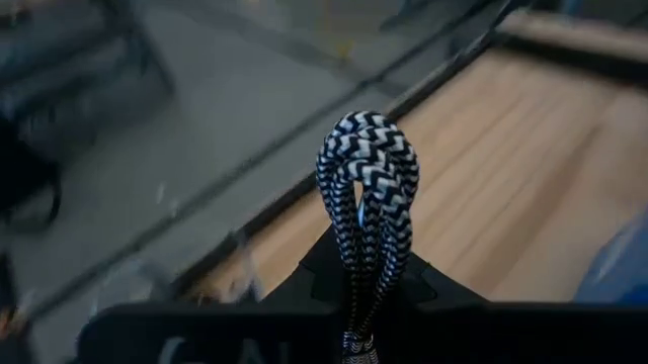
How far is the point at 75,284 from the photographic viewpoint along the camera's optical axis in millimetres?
1421

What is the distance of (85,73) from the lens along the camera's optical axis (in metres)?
2.58

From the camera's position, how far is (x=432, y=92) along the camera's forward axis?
0.67 metres

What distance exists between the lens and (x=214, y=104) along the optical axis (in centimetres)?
245.8

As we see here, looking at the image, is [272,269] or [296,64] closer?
[272,269]

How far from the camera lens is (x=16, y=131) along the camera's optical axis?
203.3 cm

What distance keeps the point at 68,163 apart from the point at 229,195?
1.25m

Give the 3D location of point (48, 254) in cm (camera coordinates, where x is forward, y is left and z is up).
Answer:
(162.2, 139.3, -34.5)

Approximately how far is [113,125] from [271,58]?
4.562ft

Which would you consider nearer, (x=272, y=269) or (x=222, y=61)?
(x=272, y=269)

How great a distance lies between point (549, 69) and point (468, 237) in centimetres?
46.9

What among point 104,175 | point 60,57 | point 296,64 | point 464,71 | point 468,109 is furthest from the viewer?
point 296,64

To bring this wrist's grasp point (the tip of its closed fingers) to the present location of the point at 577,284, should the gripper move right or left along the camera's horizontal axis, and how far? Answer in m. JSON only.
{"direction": "right", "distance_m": 0.278}

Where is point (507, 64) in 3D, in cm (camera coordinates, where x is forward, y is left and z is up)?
(70.5, -39.3, 26.3)

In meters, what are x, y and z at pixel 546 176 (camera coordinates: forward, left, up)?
(0.483, -0.327, 0.013)

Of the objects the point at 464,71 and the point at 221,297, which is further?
the point at 464,71

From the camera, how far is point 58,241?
167.8cm

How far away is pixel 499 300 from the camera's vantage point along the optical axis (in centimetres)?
37.2

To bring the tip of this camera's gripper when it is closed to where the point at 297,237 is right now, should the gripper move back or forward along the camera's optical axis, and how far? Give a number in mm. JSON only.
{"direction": "forward", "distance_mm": 362}

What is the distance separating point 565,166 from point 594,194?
0.195 feet

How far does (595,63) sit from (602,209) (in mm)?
381

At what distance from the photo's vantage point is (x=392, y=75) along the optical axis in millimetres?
2518

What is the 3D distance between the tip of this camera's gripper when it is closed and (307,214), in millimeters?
389

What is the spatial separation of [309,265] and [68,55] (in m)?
2.94

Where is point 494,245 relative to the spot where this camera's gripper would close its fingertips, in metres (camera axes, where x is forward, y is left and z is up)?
(0.311, -0.206, -0.058)

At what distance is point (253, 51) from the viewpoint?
10.081 feet

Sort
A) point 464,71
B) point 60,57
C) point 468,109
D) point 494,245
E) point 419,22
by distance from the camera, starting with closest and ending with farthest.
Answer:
1. point 494,245
2. point 468,109
3. point 464,71
4. point 60,57
5. point 419,22
